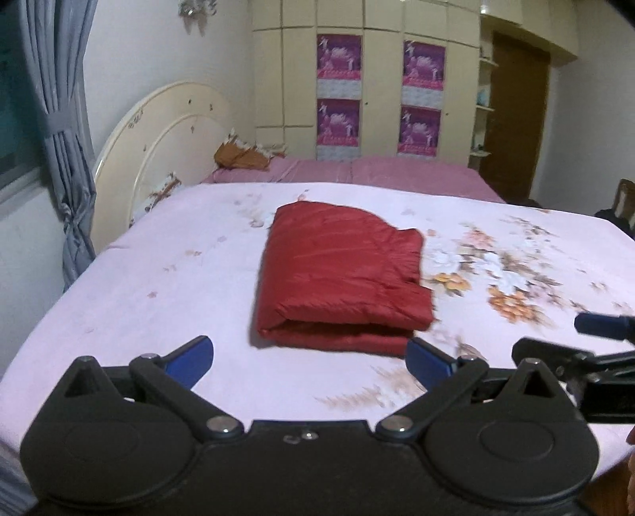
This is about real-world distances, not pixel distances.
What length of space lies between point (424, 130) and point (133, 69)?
2329mm

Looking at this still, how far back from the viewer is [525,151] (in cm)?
259.2

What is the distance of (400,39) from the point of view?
185.3cm

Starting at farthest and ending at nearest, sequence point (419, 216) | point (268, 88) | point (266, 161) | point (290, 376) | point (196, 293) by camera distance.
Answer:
point (268, 88)
point (266, 161)
point (419, 216)
point (196, 293)
point (290, 376)

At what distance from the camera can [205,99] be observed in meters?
1.43

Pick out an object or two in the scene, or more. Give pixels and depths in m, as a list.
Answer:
- red padded jacket (341, 278): 0.366 m
- cream wardrobe (377, 79): 2.105 m
- darker pink bed (357, 172): 1.789 m
- cream headboard (158, 158): 1.129 m
- pink floral bedspread (158, 301): 0.420 m

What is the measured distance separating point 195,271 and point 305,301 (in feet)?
0.82

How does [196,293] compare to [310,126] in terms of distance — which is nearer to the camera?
[196,293]

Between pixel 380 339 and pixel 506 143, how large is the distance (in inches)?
135.04

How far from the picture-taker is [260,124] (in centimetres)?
241.0

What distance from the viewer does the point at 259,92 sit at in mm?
2237

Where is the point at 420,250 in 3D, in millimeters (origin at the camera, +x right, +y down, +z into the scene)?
(167, -31, 437)

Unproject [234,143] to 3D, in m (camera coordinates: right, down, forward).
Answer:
(-0.521, -0.851, 1.810)

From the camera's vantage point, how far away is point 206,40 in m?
1.35

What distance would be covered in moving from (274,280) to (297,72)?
2446mm

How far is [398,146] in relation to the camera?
243.7 cm

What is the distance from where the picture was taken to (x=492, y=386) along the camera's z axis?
80mm

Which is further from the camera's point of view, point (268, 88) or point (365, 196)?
point (268, 88)
